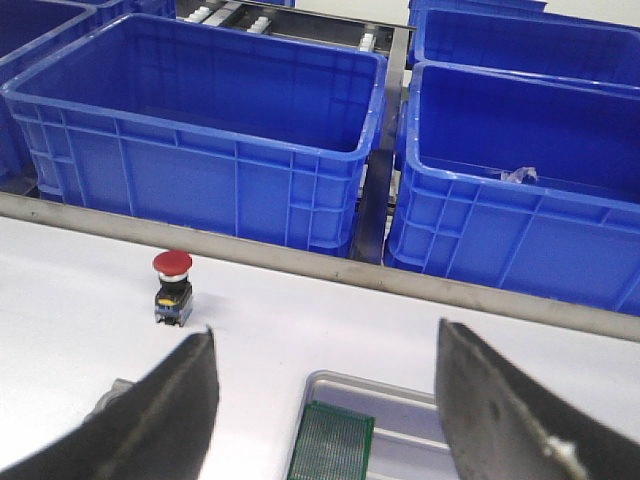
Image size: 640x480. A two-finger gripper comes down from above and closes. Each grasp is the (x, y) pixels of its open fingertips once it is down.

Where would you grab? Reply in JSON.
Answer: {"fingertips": [[143, 287], [202, 282]]}

